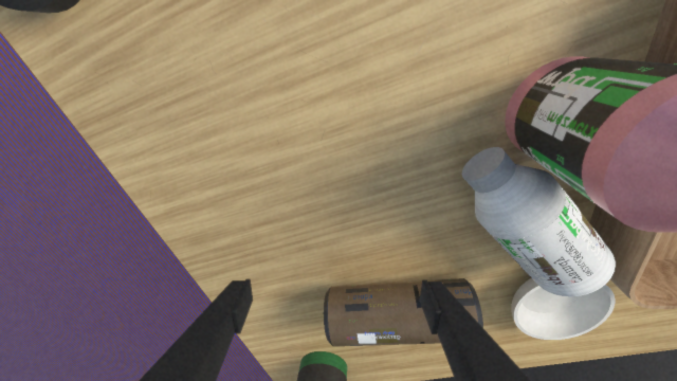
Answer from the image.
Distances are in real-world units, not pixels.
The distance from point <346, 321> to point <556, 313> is 210 millimeters.
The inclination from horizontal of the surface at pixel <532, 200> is 37 degrees.
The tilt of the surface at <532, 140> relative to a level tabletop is 90 degrees.
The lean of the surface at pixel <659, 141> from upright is 37 degrees.
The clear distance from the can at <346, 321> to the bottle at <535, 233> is 42 millimeters.
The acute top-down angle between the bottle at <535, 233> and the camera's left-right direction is 44 degrees.
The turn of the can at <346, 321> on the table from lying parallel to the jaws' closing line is 10 degrees.
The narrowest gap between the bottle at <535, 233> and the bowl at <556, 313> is 12 millimeters.
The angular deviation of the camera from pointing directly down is 28 degrees.
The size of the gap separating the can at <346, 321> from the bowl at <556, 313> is 36 millimeters.
